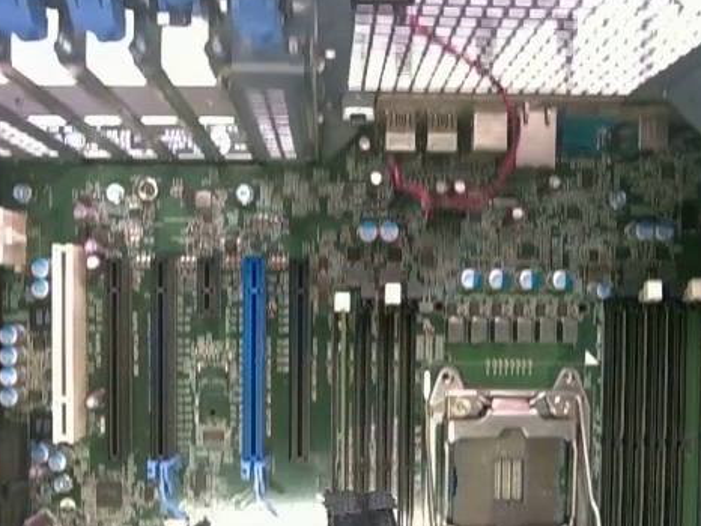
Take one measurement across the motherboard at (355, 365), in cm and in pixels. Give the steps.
Real size ≈ 27.9 cm
Opposite edges: (0, 394), (609, 345)
Apparent size = √((609 - 0)² + (394 - 345)²) = 611 px
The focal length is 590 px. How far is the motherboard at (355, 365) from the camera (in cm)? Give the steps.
Depth = focal length × real size / apparent size = 590 × 27.9 / 611 = 26.9 cm
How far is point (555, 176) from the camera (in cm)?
27.3
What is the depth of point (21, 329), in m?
0.268
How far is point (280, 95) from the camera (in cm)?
18.0
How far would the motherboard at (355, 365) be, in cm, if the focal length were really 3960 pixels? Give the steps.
Depth = focal length × real size / apparent size = 3960 × 27.9 / 611 = 180.8 cm
